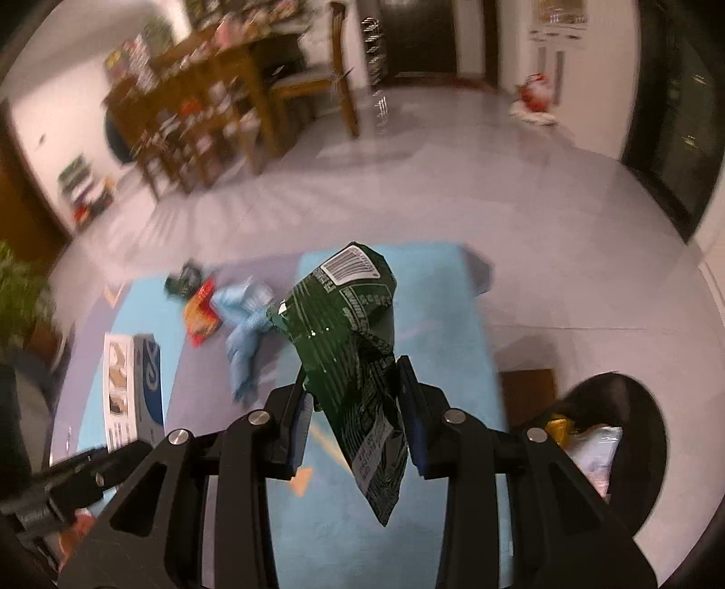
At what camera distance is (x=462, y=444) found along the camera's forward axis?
0.06 m

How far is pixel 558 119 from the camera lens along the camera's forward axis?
1.44 m

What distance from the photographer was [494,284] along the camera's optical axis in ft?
2.43

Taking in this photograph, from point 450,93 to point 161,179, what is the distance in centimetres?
289.1

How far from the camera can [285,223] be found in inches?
41.24

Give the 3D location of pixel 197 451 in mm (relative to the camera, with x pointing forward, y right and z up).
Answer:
(66, -51, -48)

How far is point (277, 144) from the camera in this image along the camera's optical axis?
56.28 inches

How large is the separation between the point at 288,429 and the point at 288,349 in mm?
268

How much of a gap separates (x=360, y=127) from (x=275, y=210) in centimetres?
98.2

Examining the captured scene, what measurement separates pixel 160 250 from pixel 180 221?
0.22 meters

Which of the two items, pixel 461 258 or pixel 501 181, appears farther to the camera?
pixel 501 181

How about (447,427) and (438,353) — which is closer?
(447,427)

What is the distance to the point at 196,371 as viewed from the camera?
1.084 feet

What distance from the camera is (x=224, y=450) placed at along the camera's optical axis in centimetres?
6.3

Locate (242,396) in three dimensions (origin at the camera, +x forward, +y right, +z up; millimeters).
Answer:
(303, -142, -122)

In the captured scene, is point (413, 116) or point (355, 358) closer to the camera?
point (355, 358)

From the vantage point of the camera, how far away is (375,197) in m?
1.07
